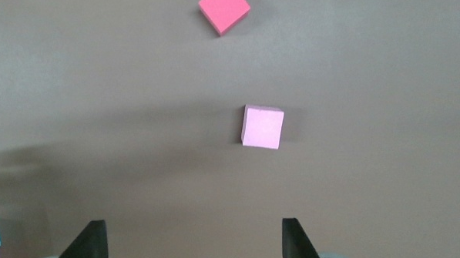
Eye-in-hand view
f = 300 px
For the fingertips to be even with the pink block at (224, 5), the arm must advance 0.322 m.
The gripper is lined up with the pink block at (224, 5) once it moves 0.028 m to the right and 0.192 m up.
